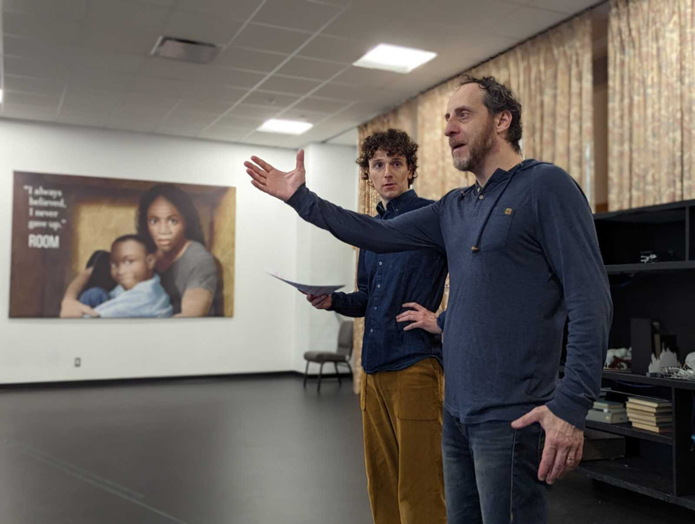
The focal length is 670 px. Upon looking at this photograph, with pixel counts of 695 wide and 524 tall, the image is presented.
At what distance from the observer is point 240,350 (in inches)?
380

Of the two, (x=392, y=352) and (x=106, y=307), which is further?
(x=106, y=307)

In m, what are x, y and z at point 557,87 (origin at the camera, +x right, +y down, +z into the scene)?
(1.73, -1.43, 5.51)

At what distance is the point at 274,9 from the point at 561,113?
95.6 inches

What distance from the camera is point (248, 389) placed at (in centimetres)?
851

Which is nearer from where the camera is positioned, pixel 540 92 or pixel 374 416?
pixel 374 416

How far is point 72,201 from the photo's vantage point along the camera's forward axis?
28.7 ft

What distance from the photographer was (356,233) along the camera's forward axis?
1797 mm

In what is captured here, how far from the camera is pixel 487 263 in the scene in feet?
5.19

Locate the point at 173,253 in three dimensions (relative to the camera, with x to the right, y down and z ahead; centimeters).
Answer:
(-238, -11, 916)

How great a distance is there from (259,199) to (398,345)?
7844 millimetres

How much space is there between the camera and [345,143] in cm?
957

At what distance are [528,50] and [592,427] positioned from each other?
3.26 m

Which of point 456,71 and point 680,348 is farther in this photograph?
point 456,71

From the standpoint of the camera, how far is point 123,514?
3.56 metres

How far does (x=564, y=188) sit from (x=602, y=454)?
3.25m

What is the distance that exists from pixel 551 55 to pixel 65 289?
6.50 meters

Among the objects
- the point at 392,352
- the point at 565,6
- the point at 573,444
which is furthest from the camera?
the point at 565,6

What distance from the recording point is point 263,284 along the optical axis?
9.91m

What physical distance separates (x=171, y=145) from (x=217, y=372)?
3236 millimetres

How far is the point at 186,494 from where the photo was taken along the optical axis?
3941 mm

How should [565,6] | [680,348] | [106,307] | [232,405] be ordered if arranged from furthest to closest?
1. [106,307]
2. [232,405]
3. [565,6]
4. [680,348]

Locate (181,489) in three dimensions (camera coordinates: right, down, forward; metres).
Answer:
(-1.00, 1.37, 4.04)
